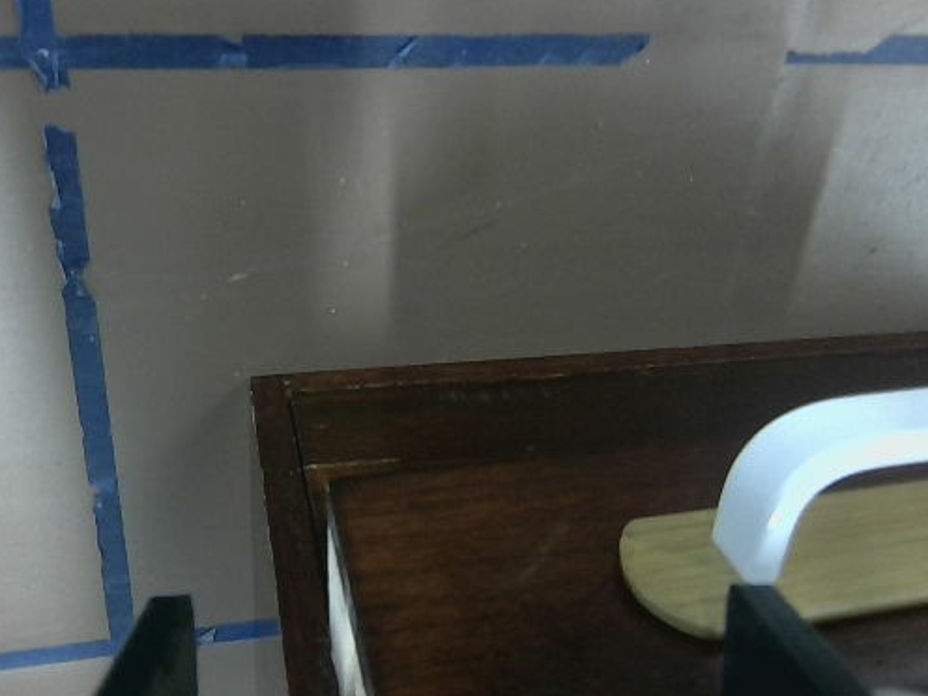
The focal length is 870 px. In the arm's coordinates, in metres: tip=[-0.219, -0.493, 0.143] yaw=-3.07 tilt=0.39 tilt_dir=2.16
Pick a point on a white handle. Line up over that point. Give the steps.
White handle: pixel (822, 442)
Where the gripper would land: (331, 280)
Offset right in the picture ≈ 0.088 m
Offset up in the picture ≈ 0.011 m, after correcting for the viewing angle (in raw pixels, the point is below the landing spot)
Picture right, in the arm's axes = (cos(yaw), sin(yaw)) = (cos(-3.07), sin(-3.07)) = (-0.997, -0.072)
Picture up, in the arm's axes = (-sin(yaw), cos(yaw)) = (0.072, -0.997)
Move = offset right · picture right + offset up · picture up = 0.088 · (-0.997, -0.072) + 0.011 · (0.072, -0.997) = (-0.087, -0.017) m
Goal = tip + move = (-0.219, -0.493) + (-0.087, -0.017) = (-0.306, -0.510) m
Distance to move = √((-0.087)² + (-0.017)²) = 0.089 m
Lined up before moving (within 0.02 m)? 0.089 ≥ 0.02, so no
